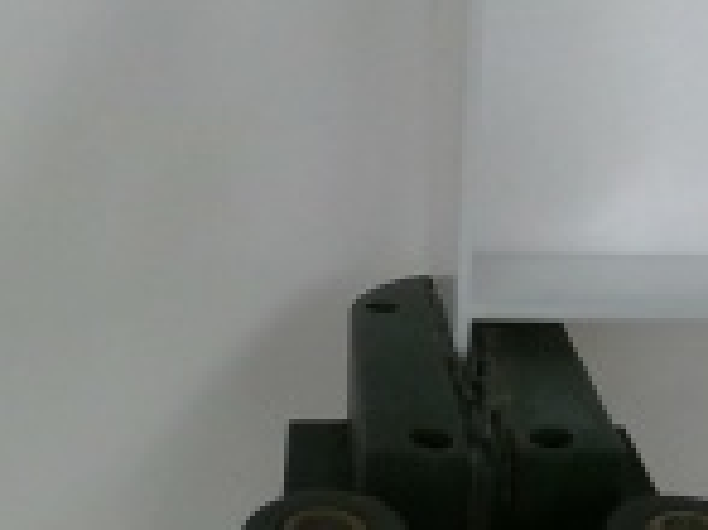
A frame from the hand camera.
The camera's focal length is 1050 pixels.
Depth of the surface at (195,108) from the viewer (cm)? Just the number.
16.9
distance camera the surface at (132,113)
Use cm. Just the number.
17.0
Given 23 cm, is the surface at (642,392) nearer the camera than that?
Yes.
